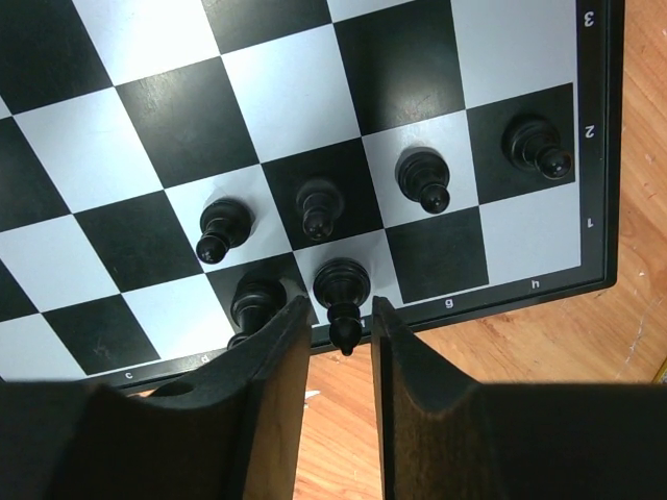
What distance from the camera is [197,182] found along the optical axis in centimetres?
14.0

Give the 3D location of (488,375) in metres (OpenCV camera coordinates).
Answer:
(0.071, 0.057, 0.201)

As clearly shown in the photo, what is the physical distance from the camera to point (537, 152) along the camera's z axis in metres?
0.12

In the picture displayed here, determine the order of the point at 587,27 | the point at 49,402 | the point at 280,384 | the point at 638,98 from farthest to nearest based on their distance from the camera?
the point at 638,98, the point at 587,27, the point at 280,384, the point at 49,402

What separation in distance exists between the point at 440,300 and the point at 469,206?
1.48 inches

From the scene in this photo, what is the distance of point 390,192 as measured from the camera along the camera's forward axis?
0.461ft

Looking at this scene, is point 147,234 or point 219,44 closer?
point 219,44

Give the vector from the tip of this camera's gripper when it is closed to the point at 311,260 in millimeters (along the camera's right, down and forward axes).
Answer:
(-10, -15, 4)

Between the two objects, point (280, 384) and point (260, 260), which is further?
point (260, 260)

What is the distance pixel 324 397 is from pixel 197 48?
15.3cm

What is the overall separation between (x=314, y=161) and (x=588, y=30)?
8.5 centimetres

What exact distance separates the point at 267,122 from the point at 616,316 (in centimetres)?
16.4

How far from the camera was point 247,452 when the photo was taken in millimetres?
66

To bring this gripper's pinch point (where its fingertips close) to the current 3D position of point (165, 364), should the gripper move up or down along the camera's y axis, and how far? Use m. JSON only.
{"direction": "down", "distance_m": 0.025}

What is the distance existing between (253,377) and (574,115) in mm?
116

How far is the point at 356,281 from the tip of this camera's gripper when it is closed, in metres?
0.01

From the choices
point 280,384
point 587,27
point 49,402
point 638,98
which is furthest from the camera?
point 638,98

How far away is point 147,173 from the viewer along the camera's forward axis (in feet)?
0.46

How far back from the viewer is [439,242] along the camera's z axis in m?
0.15

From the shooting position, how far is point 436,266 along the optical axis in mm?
153

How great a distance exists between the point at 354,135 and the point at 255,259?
5.3 centimetres

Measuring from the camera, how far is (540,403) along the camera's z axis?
32 millimetres

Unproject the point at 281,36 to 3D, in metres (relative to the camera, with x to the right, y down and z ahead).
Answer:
(-0.014, -0.057, 0.120)

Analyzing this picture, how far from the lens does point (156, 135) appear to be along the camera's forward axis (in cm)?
13.3

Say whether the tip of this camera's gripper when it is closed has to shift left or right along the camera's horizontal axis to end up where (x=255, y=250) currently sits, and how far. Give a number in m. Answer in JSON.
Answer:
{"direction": "left", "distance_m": 0.028}

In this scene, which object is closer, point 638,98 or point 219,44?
point 219,44

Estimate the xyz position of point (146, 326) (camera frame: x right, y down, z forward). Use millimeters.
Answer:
(-68, 28, 167)
